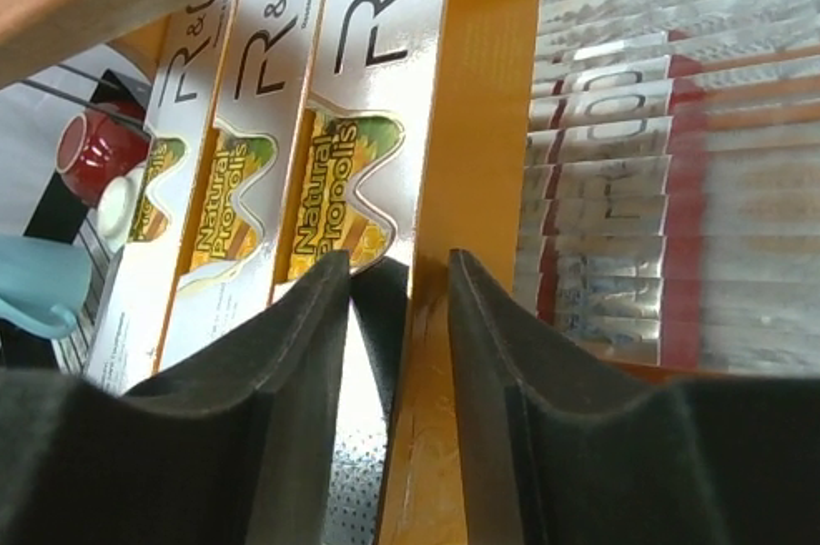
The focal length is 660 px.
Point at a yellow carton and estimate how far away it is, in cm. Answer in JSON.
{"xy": [423, 65], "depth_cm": 15.3}
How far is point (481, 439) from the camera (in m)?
0.086
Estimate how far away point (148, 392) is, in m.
0.072
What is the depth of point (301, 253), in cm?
16.6
